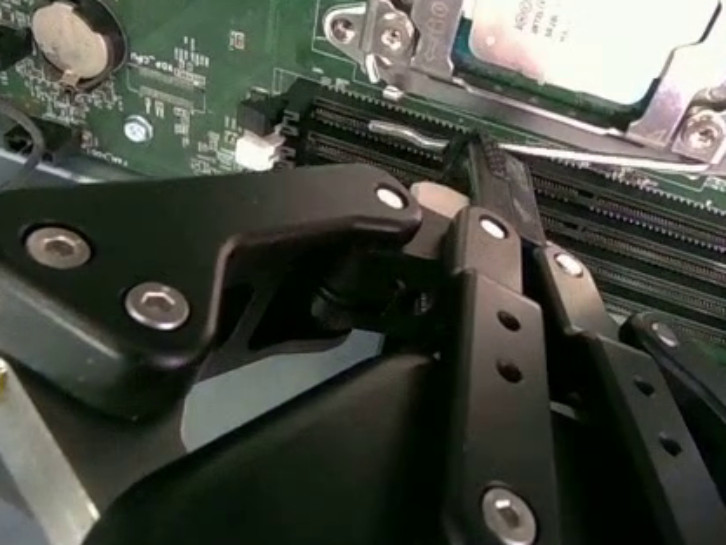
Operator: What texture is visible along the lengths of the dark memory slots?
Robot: Rows of fine, evenly spaced teeth.
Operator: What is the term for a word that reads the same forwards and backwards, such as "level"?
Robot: Such a word is called a palindrome.
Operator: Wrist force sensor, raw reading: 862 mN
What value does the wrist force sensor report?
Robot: 862 mN
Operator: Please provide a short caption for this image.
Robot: Black robotic hand working over a green motherboard
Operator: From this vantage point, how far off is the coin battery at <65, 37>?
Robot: 17.4 cm
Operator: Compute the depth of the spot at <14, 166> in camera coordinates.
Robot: 20.4 cm
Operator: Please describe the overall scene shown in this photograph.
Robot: A black mechanical hand with jointed fingers and metal screws reaches over a green circuit board. Its fingertips are near a row of long dark slots, with a metal-framed processor at the upper right. A round coin cell sits in a holder at the upper left.
